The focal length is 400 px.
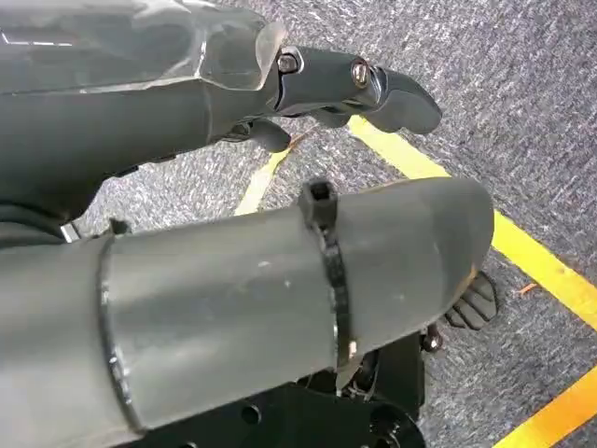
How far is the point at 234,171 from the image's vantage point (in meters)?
0.833

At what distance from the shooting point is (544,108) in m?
0.475

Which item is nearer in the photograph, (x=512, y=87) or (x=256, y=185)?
(x=512, y=87)

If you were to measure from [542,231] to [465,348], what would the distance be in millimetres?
207

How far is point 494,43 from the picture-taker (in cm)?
50.3

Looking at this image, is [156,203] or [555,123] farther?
[156,203]

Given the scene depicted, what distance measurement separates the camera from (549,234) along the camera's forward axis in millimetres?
486

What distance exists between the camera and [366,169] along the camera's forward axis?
0.646 metres

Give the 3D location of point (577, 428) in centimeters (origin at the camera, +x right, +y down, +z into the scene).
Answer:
(37.0, 27.3, 48.8)

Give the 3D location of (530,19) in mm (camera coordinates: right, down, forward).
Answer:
(292, -259, 473)

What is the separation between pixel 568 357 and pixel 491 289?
5.03 inches

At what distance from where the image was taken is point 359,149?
649 mm

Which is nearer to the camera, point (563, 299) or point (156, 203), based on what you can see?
point (563, 299)

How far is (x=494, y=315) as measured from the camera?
21.17 inches

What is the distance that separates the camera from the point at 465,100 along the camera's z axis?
535 mm

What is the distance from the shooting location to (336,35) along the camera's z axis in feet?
2.128

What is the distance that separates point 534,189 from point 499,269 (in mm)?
119

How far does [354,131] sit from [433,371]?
40.6 cm

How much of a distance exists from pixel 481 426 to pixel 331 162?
477 mm

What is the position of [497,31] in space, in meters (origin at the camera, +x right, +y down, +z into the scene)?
(0.261, -0.254, 0.499)

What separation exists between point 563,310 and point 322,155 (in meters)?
0.436
